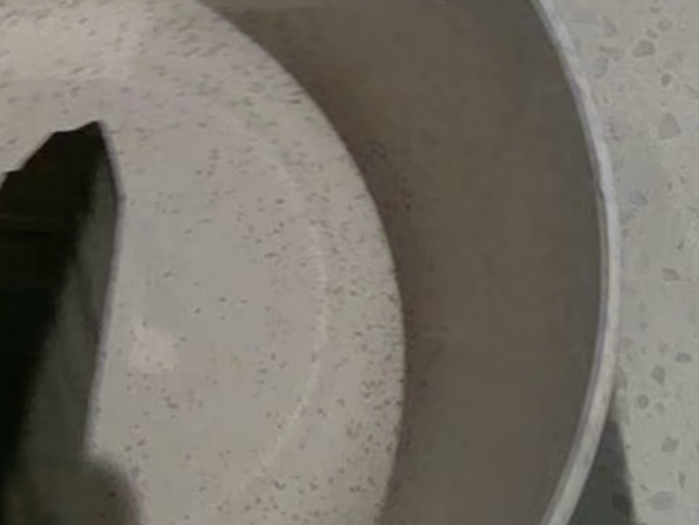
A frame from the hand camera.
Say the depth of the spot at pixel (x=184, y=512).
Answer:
about 166 millimeters
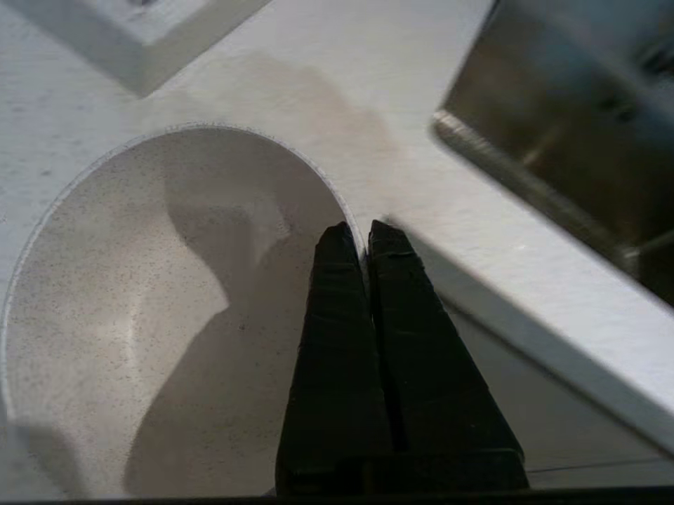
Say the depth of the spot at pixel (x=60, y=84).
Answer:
about 268 millimeters
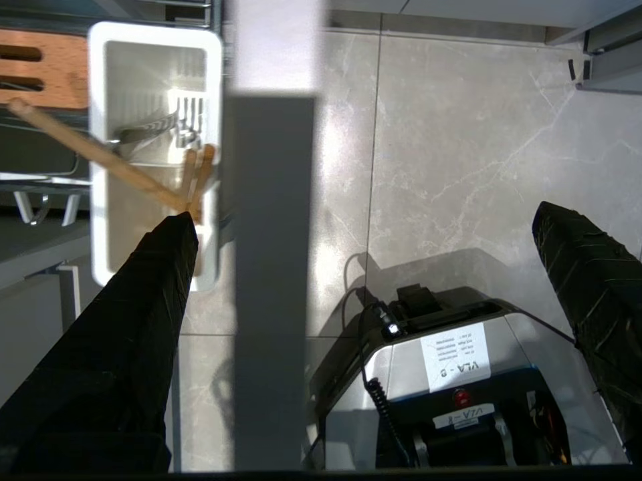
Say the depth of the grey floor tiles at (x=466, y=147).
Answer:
about 843 millimeters
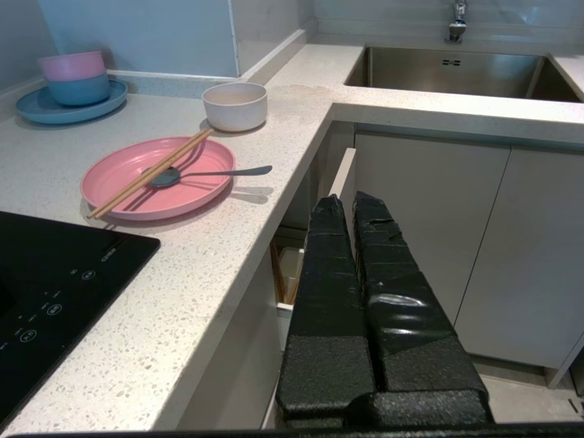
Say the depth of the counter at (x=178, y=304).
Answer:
about 382 millimeters
